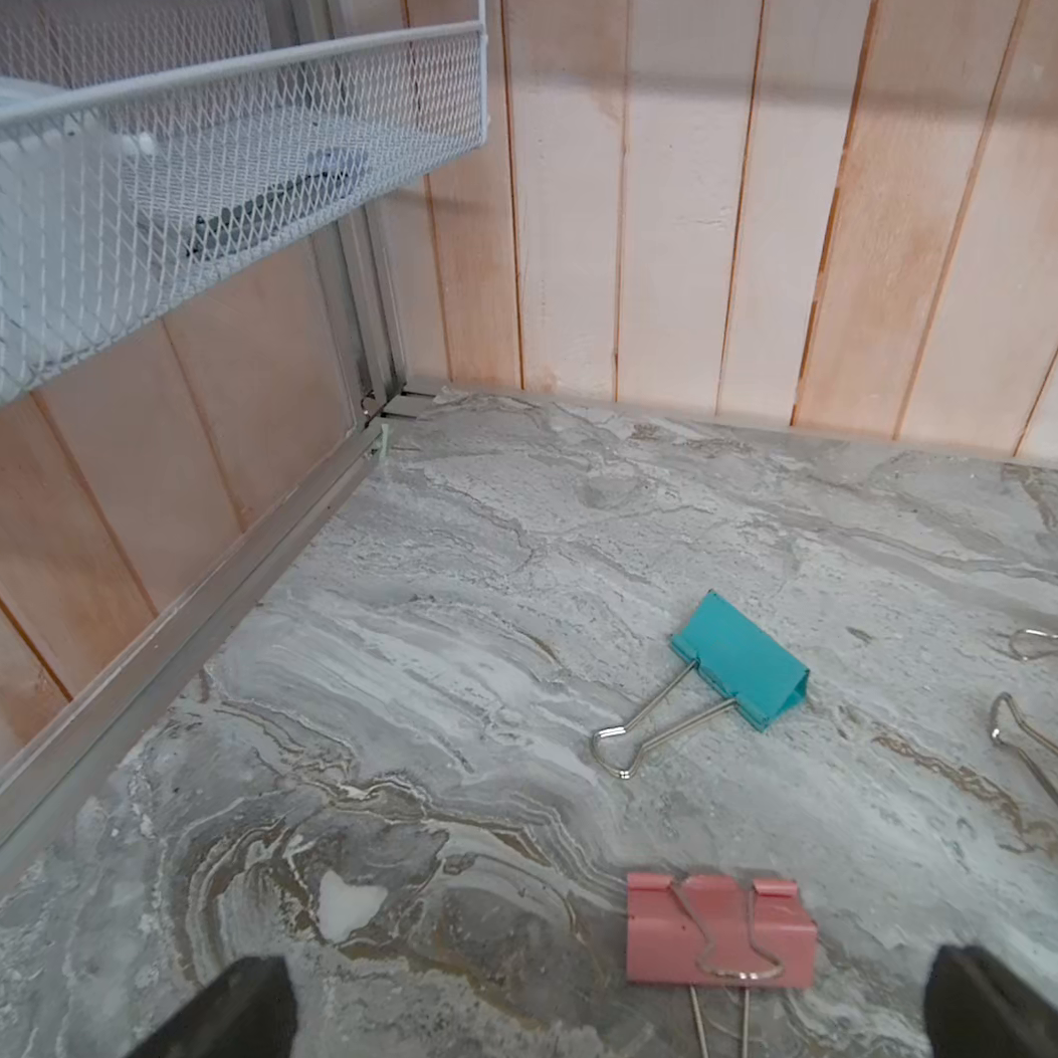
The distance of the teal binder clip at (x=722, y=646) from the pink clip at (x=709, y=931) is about 103mm.
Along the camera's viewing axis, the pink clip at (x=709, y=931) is 184mm out.
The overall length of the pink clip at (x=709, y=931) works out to 50mm.
